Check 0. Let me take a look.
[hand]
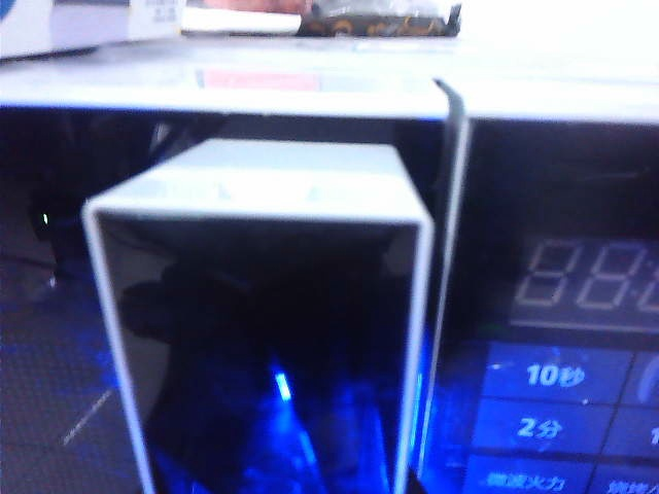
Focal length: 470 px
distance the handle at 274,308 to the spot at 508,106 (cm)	4.9
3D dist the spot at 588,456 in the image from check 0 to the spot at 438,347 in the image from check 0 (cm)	4.3
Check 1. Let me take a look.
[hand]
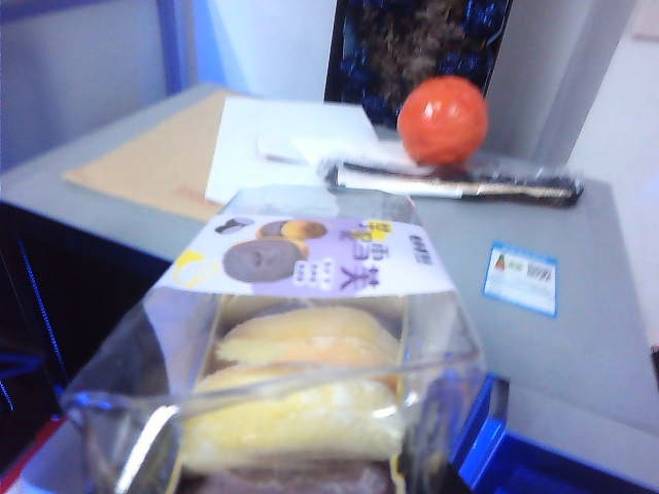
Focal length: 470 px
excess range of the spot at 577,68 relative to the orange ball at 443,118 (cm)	24.0
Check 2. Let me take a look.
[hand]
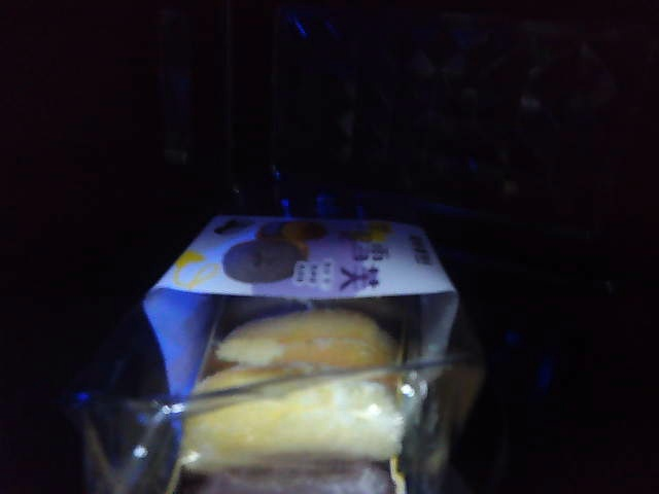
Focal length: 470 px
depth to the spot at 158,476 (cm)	8.4
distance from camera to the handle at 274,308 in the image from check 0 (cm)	5.1
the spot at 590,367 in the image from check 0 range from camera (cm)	9.1
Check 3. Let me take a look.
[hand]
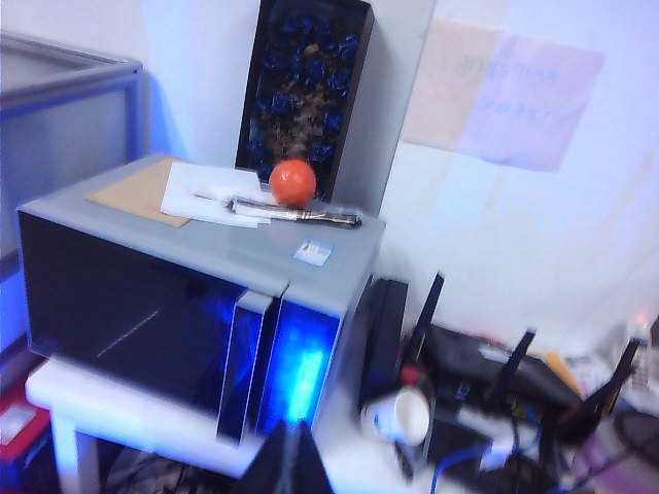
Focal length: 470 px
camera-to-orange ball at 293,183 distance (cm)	74.3
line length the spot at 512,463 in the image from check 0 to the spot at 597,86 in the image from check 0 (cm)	8.2
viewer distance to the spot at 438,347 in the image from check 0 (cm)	9.2
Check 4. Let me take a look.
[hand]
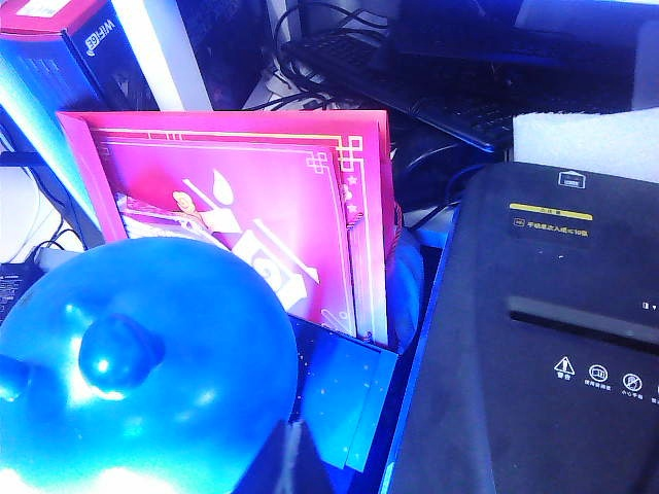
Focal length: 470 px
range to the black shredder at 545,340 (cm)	33.9
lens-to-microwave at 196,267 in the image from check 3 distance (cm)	57.6
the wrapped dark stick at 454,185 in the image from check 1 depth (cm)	38.4
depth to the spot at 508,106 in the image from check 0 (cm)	7.3
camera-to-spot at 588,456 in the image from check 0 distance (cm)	10.0
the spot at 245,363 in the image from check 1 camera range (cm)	8.3
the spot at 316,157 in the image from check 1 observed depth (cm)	41.2
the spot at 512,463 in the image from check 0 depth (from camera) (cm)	10.3
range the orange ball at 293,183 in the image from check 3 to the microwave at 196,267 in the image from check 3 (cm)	23.4
